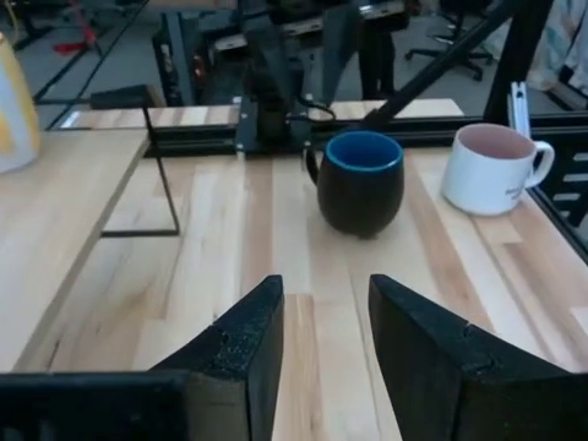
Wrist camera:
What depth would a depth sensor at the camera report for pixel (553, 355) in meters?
Pixel (553, 355) has a depth from the camera of 0.37 m.
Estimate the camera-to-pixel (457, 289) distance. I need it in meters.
Pixel (457, 289) is at a depth of 0.43 m.
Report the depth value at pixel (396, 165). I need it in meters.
The range from the camera to pixel (396, 165) is 0.44 m.
